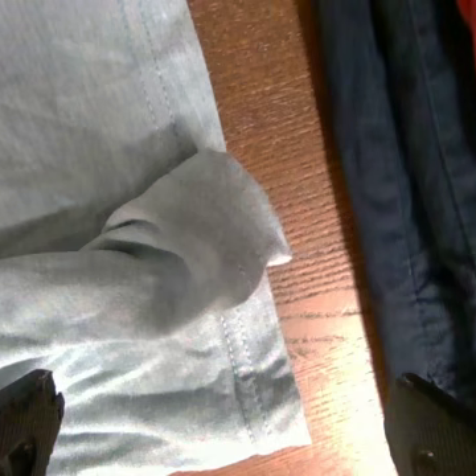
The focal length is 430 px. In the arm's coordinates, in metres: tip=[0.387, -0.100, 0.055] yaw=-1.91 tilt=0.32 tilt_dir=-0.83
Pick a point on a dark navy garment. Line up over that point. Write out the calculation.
Dark navy garment: pixel (456, 296)
Going straight down, the gripper lands at: (199, 317)
Offset right in the image ≈ 0.092 m
Offset up in the image ≈ 0.005 m
Image right, in the arm's axes = (cos(yaw), sin(yaw)) = (cos(-1.91), sin(-1.91)) = (-0.333, -0.943)
Image up, in the arm's axes = (-sin(yaw), cos(yaw)) = (0.943, -0.333)
Move = offset right × image right + offset up × image up = 0.092 × (-0.333, -0.943) + 0.005 × (0.943, -0.333) = (-0.026, -0.088) m
New position = tip + move = (0.387, -0.100) + (-0.026, -0.088) = (0.361, -0.188) m
Length of the move = √((-0.026)² + (-0.088)²) = 0.092 m
Lined up already (within 0.02 m)? 0.092 ≥ 0.02, so no
